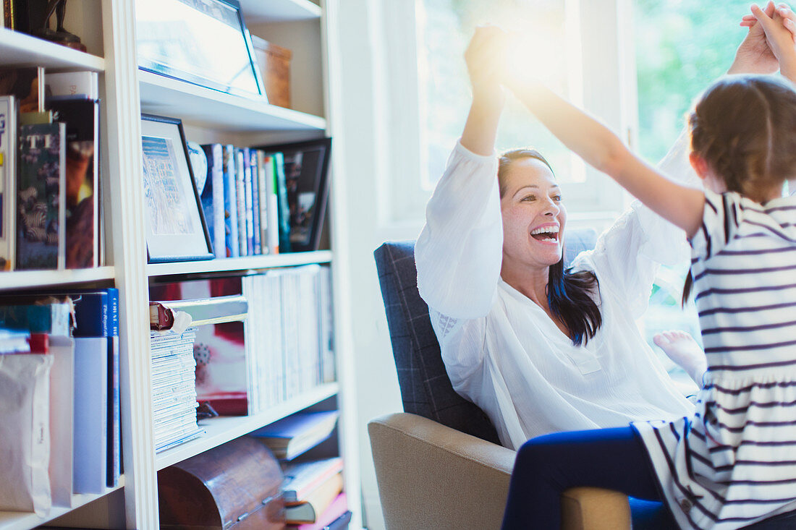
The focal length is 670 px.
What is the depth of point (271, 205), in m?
1.70
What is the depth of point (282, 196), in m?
1.76
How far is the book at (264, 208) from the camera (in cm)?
168.7
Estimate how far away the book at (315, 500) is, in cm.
161.6
